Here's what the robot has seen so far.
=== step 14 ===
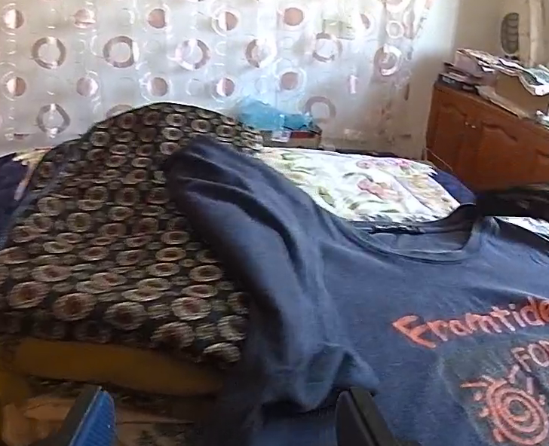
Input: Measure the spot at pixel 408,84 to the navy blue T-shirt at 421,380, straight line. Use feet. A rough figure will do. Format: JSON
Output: {"answer_ft": 7}
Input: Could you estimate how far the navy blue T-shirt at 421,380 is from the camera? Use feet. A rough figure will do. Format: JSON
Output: {"answer_ft": 1}
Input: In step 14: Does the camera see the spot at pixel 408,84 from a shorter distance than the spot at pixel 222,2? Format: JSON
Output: {"answer": false}
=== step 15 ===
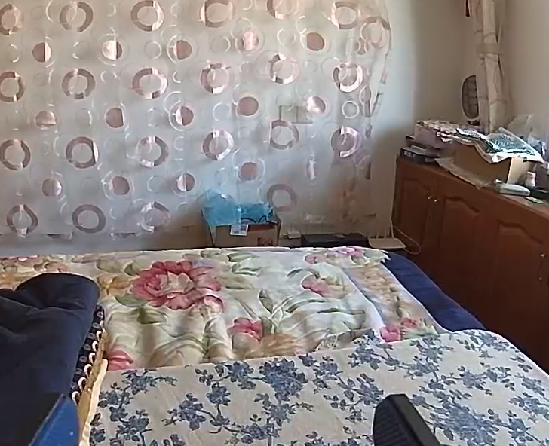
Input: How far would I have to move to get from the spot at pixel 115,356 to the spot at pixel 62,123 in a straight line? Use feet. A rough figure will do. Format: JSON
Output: {"answer_ft": 4}
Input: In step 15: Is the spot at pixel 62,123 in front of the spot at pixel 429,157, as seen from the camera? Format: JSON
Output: {"answer": true}
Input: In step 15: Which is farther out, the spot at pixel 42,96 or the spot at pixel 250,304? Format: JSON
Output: {"answer": "spot at pixel 42,96"}
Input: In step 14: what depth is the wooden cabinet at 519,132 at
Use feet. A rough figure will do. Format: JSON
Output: {"answer_ft": 6}
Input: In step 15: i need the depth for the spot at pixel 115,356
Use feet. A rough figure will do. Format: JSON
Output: {"answer_ft": 3}
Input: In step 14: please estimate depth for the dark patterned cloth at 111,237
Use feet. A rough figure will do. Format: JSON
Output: {"answer_ft": 1}
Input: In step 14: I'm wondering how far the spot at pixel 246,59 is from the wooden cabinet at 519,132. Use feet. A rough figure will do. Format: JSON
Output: {"answer_ft": 4}
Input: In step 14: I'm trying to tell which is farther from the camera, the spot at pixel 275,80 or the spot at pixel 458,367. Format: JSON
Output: {"answer": "spot at pixel 275,80"}
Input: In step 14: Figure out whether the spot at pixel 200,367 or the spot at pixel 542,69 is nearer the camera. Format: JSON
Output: {"answer": "spot at pixel 200,367"}
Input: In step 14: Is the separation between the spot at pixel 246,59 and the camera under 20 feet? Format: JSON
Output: {"answer": true}
